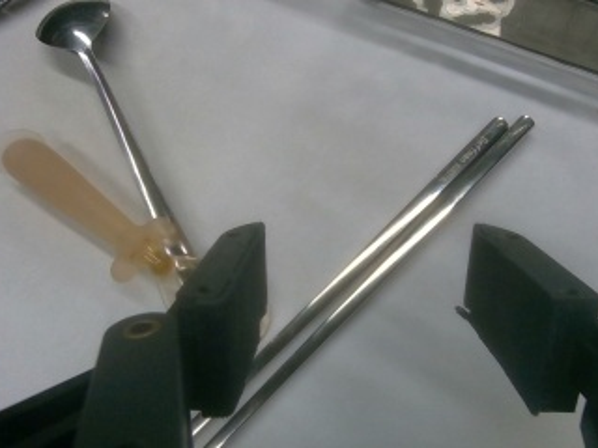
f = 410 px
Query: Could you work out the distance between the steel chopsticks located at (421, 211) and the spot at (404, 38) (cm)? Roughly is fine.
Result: about 9 centimetres
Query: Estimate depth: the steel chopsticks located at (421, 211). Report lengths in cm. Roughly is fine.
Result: about 16 centimetres
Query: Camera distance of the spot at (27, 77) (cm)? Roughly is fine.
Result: about 20 centimetres
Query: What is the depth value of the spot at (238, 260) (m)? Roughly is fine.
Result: about 0.08 metres
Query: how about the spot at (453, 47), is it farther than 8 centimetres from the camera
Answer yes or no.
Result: yes
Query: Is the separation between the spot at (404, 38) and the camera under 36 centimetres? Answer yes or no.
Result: yes
